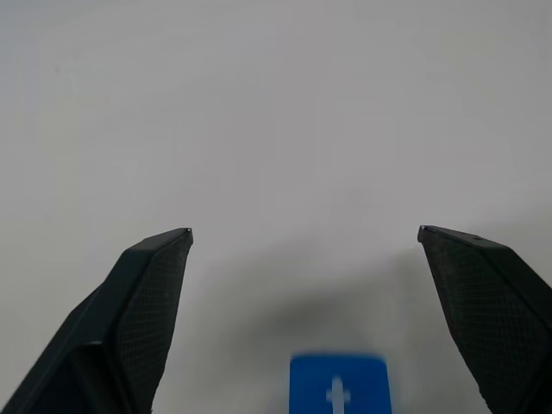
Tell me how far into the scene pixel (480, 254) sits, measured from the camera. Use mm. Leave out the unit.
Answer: 73
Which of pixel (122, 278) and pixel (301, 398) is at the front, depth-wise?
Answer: pixel (122, 278)
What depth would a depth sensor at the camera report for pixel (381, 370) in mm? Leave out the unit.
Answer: 101
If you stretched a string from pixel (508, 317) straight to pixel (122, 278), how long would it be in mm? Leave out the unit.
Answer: 75
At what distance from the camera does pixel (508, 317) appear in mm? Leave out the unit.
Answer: 65
